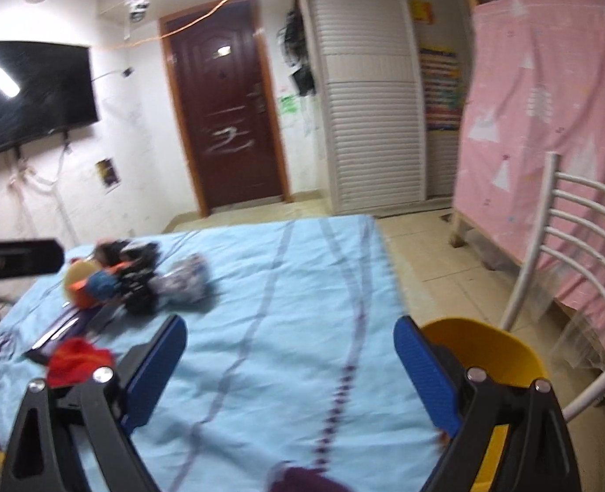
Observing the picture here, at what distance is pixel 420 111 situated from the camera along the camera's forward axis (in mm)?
1664

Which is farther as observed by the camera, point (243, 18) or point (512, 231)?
point (243, 18)

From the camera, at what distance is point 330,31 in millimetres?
1355

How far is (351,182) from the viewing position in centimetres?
190.3

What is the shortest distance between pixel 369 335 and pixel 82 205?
163.4 centimetres

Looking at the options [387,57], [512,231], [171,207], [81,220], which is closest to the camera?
[512,231]

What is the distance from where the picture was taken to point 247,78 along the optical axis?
2010 mm

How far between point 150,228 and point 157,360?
2.245 m

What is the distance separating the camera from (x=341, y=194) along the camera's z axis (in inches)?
76.48

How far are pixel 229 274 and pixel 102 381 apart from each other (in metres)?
0.226

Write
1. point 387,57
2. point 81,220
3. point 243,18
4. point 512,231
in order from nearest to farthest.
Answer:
point 512,231, point 81,220, point 387,57, point 243,18

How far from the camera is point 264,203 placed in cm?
258.5

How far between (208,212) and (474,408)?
8.826 feet

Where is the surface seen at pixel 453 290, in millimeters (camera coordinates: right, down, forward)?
(793, 230, 1239)

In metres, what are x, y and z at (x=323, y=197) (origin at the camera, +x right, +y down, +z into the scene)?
(0.187, -0.429, 2.377)

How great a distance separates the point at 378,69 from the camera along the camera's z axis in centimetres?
150.5

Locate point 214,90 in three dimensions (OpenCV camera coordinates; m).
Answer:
(-0.766, -1.387, 2.028)

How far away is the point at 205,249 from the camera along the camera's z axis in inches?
13.23

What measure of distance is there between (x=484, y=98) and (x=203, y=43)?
7.311ft

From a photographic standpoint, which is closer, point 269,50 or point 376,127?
point 376,127

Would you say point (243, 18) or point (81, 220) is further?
point (243, 18)

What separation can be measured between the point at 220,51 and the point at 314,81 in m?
1.072

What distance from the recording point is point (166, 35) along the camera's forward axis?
5.067ft
